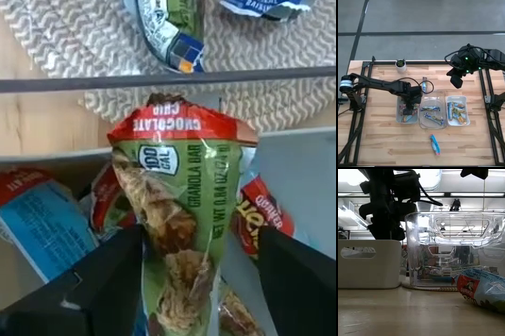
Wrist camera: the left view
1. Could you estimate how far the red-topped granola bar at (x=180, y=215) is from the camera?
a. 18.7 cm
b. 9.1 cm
b.
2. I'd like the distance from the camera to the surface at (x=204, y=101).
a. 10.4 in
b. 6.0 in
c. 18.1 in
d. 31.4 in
b.
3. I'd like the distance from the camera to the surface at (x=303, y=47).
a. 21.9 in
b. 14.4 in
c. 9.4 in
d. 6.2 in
d.
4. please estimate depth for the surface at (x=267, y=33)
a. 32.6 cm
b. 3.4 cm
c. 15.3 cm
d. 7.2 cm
c.
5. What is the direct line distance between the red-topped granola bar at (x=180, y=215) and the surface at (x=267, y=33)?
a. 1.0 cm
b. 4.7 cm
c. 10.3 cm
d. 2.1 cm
c.
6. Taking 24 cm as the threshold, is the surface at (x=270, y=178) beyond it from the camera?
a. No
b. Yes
a.
